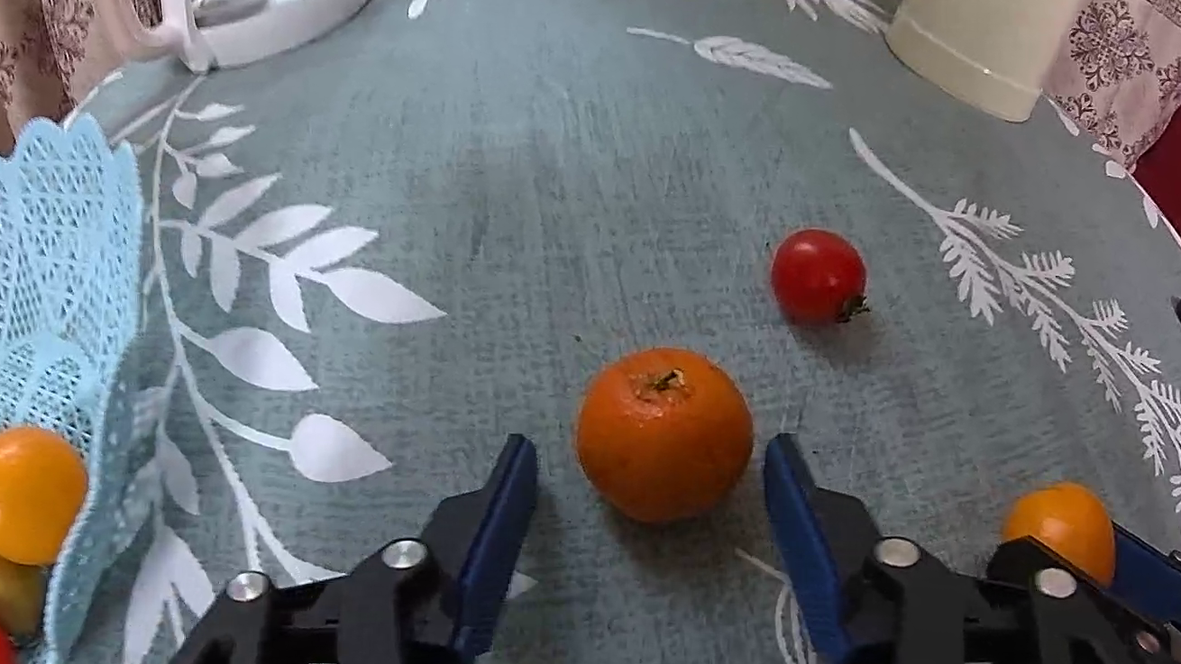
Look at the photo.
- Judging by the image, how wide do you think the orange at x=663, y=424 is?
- roughly 38 millimeters
